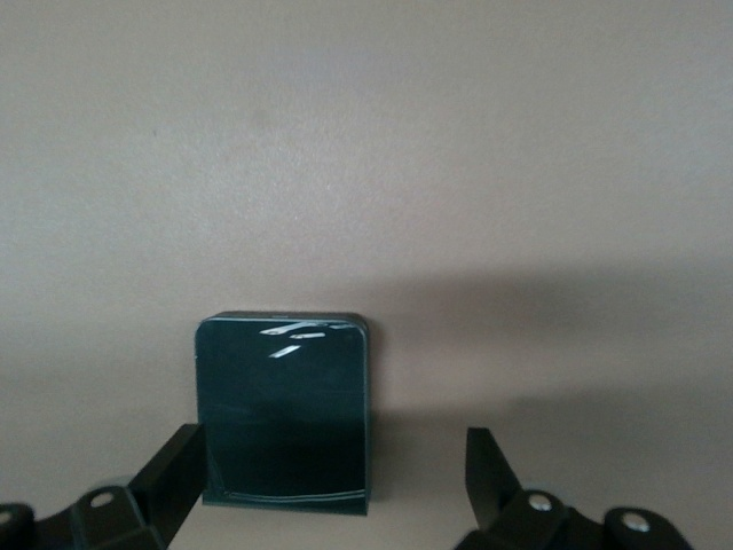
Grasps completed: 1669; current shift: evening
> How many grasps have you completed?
I have completed 1669 grasps.
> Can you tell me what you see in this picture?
I see a dark, glossy, squarish object with rounded corners on a plain pale surface, with my two black gripper fingers at the bottom and soft shadows to the right.
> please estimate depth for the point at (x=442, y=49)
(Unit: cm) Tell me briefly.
Estimated at 18 cm.
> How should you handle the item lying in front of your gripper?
Grip it gently by its sides so its surface doesn't get scratched.
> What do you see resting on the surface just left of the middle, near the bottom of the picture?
A dark, shiny, flat squarish object
